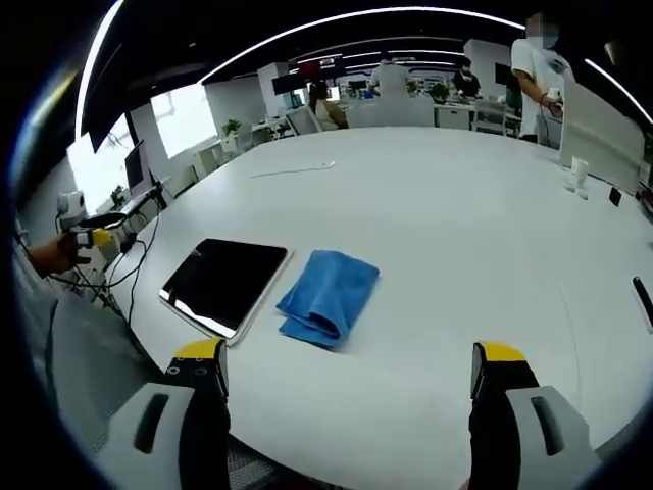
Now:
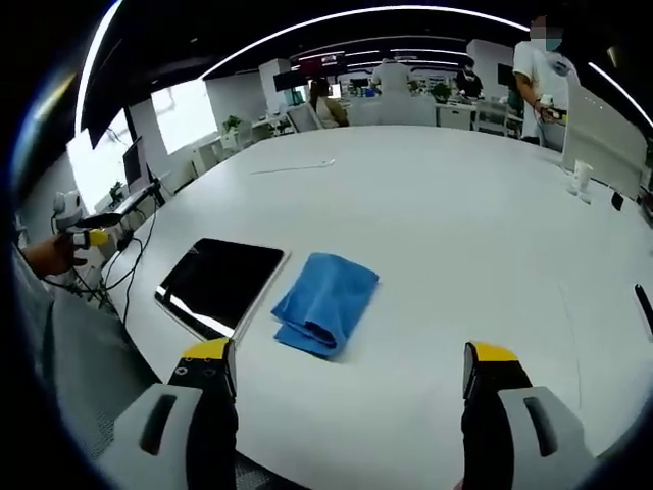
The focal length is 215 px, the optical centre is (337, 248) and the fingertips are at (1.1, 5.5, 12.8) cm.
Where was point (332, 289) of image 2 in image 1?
[334, 283]
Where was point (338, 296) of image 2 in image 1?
[340, 290]
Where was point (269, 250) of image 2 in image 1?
[273, 248]
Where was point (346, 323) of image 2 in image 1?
[348, 314]
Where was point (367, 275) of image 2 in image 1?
[368, 269]
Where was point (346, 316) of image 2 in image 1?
[348, 309]
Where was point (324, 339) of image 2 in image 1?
[328, 330]
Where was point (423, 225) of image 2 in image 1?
[422, 223]
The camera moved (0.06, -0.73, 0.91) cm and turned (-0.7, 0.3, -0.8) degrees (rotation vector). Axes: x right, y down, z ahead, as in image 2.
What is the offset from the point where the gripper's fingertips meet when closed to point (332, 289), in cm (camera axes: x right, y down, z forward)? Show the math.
In image 1: (334, 283)
Lens distortion: small
Corrected for the turn = (334, 283) rotated by (0.7, -0.3, 0.8) degrees = (332, 280)
Shift in y = 280 − 289 = -9 px, too small to triangulate
Depth ≈ 20.8 cm
Right of the camera = (x − centre x) × depth / focal length = (332 − 337) × 20.8 / 215 = -0.5 cm
Down from the camera = (y − centre y) × depth / focal length = (289 − 248) × 20.8 / 215 = 4.0 cm
Offset = (right, down, depth) − fingertips = (-0.5, 4.0, 20.8) − (1.1, 5.5, 12.8) = (-1.6, -1.5, 8.0) cm
Would the fingertips close on that exact spot? no
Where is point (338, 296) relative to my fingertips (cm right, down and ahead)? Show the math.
In image 1: (340, 290)
Lens distortion: small
Corrected for the turn = (340, 290) rotated by (0.7, -0.3, 0.8) degrees = (338, 287)
Shift in y = 287 − 296 = -9 px, too small to triangulate
Depth ≈ 20.4 cm
Right of the camera = (x − centre x) × depth / focal length = (338 − 337) × 20.4 / 215 = 0.1 cm
Down from the camera = (y − centre y) × depth / focal length = (296 − 248) × 20.4 / 215 = 4.6 cm
Offset = (right, down, depth) − fingertips = (0.1, 4.6, 20.4) − (1.1, 5.5, 12.8) = (-1.0, -0.9, 7.6) cm
Would the fingertips close on that exact spot? no
